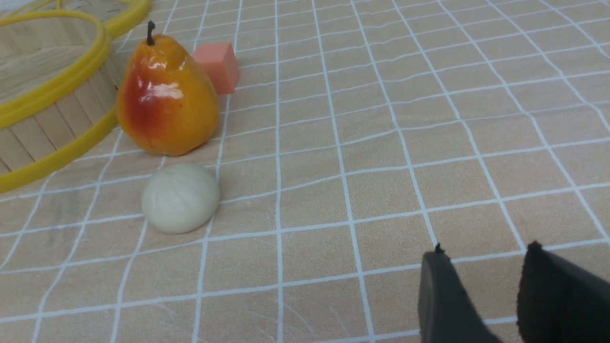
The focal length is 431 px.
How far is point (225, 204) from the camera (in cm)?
31.2
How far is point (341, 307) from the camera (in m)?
0.244
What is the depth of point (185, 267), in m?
0.276
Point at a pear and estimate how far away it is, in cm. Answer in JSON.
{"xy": [164, 96], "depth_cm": 32.0}
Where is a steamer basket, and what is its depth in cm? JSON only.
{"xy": [53, 96], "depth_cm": 34.9}
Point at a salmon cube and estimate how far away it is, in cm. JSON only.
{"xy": [217, 67], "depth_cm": 40.5}
